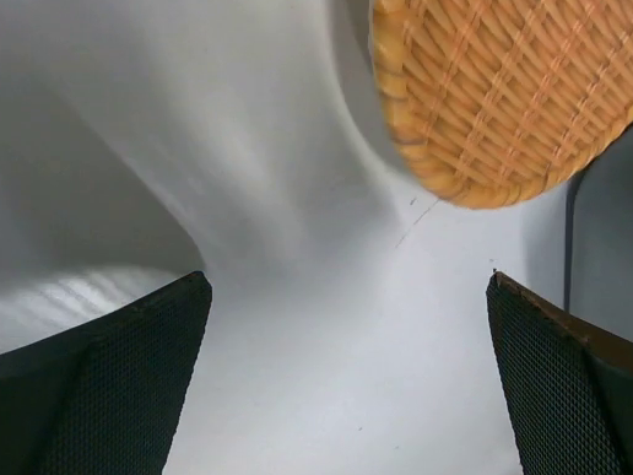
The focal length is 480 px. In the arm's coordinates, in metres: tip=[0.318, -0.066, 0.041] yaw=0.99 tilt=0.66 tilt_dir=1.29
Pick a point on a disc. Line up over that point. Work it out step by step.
Disc: at (536, 48)
Where the gripper would land: (300, 232)
Offset right in the picture ~ 0.091 m
Offset up in the picture ~ 0.049 m
Picture right, in the arm's axes = (cos(yaw), sin(yaw)) = (cos(0.99), sin(0.99)) = (0.549, 0.836)
Picture up, in the arm's axes = (-sin(yaw), cos(yaw)) = (-0.836, 0.549)
Move = offset right * picture right + offset up * picture up = 0.091 * (0.549, 0.836) + 0.049 * (-0.836, 0.549) = (0.009, 0.103) m
Goal = tip + move = (0.318, -0.066) + (0.009, 0.103) = (0.327, 0.037) m
Length of the move = sqrt(0.009**2 + 0.103**2) = 0.103 m
Already lined up (within 0.02 m)? 0.103 >= 0.02, so no
